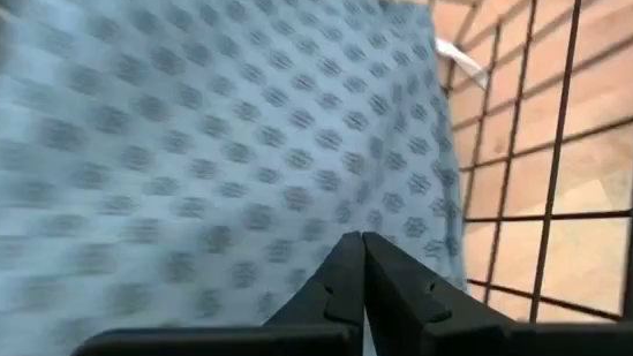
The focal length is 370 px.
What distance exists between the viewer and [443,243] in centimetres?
18.0

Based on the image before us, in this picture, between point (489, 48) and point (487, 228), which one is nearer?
point (487, 228)

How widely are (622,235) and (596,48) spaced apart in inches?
4.75

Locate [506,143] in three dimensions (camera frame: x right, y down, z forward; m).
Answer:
(0.117, -0.021, 0.226)

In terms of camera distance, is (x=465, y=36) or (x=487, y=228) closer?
(x=487, y=228)

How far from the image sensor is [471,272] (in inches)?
8.45

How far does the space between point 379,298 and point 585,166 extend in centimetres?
21.0

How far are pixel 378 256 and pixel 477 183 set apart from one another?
162mm

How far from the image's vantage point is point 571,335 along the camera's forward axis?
34 mm

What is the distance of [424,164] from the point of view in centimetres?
18.9

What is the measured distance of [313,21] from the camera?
0.188 m

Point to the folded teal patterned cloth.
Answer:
(220,141)

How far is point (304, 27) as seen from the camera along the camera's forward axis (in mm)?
185

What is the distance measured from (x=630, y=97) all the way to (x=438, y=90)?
5.16 inches

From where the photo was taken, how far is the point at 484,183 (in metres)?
0.224

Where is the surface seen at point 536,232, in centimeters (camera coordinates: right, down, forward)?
(13.1, 3.2, 21.7)

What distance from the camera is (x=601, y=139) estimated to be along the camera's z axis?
0.740ft

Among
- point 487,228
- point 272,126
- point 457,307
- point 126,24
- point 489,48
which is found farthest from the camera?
point 489,48
